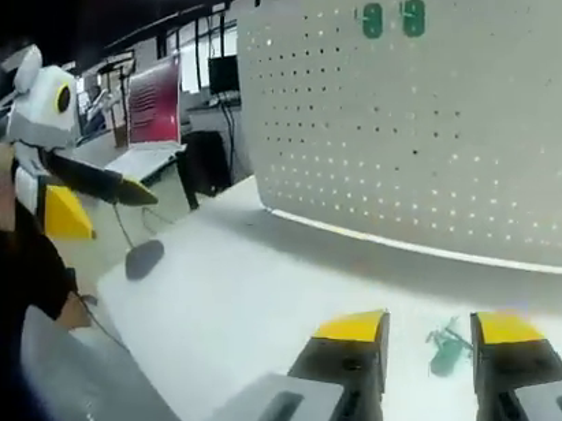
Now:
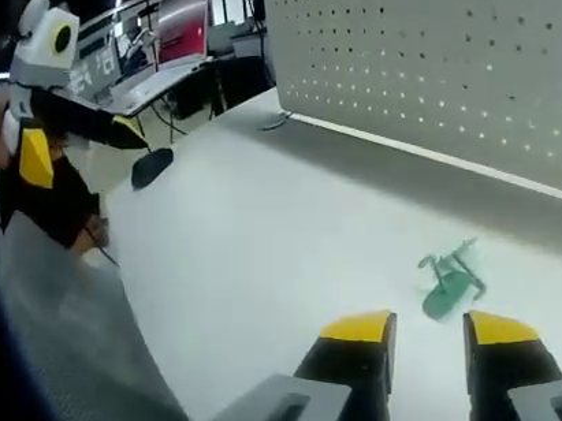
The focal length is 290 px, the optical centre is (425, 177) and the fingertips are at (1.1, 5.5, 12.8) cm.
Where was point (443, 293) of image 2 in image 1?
[443, 356]
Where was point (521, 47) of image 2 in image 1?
[481, 138]
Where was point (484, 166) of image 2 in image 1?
[453, 249]
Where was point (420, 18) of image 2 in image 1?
[392, 119]
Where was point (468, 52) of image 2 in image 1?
[435, 146]
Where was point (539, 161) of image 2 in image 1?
[503, 230]
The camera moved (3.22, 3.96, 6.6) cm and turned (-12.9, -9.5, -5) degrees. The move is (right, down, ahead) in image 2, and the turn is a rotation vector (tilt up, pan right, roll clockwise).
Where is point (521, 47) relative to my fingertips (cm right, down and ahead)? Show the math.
Match in image 1: (481, 138)
Lens distortion: too large to triangulate
Estimated depth ≈ 24.0 cm
Right of the camera ≈ 8.9 cm
Down from the camera ≈ -12.1 cm
Offset = (right, down, depth) − fingertips = (8.9, -12.1, 24.0) − (1.1, 5.5, 12.8) = (7.8, -17.6, 11.2) cm
Between the fingers? no
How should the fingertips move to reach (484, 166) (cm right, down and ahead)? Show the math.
Match in image 1: (453, 249)
Lens distortion: too large to triangulate
Estimated depth ≈ 33.3 cm
Right of the camera = (x − centre x) × depth / focal length = (484 − 425) × 33.3 / 290 = 6.8 cm
Down from the camera = (y − centre y) × depth / focal length = (166 − 177) × 33.3 / 290 = -1.3 cm
Offset = (right, down, depth) − fingertips = (6.8, -1.3, 33.3) − (1.1, 5.5, 12.8) = (5.7, -6.8, 20.5) cm
Between the fingers? no
